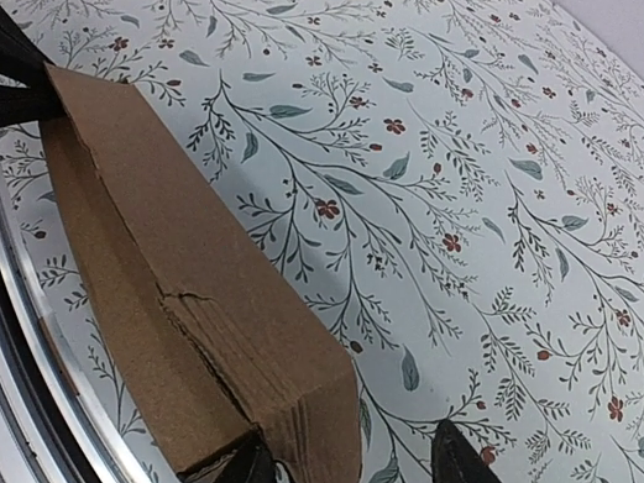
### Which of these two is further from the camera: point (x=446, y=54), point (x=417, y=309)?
point (x=446, y=54)

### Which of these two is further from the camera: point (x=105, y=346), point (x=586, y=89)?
point (x=586, y=89)

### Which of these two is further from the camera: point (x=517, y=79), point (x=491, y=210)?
point (x=517, y=79)

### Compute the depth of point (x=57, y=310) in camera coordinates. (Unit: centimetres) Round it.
22 cm

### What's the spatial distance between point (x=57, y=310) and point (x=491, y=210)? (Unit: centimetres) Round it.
31 cm

